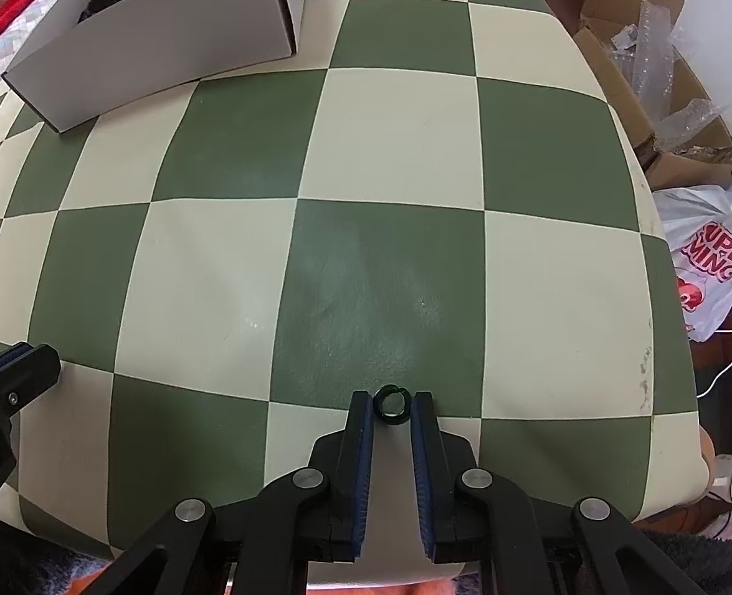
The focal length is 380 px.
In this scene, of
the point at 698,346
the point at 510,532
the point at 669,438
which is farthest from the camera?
the point at 698,346

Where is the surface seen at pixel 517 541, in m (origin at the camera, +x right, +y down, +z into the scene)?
(0.026, 0.043, 0.053)

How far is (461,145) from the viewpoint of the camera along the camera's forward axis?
6.16 inches

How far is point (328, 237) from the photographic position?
0.149 m

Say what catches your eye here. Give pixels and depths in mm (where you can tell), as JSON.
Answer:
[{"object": "white shopping bag", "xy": [706, 263], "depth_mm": 394}, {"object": "dark green ring", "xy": [391, 417]}]

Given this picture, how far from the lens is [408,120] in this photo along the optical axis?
0.530 ft

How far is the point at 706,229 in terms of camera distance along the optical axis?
0.395m

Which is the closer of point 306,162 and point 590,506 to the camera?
point 590,506

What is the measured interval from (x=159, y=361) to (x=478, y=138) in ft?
0.549

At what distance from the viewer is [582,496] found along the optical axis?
116mm

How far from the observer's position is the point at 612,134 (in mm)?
155

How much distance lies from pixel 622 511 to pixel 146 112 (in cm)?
31.0

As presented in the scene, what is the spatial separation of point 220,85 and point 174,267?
0.107m

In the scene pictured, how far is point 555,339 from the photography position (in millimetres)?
132

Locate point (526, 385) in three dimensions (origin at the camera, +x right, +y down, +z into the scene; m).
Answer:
(0.058, 0.032, 0.129)

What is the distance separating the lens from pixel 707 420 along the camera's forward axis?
1.545ft

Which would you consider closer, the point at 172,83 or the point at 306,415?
the point at 306,415

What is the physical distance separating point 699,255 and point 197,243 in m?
0.610
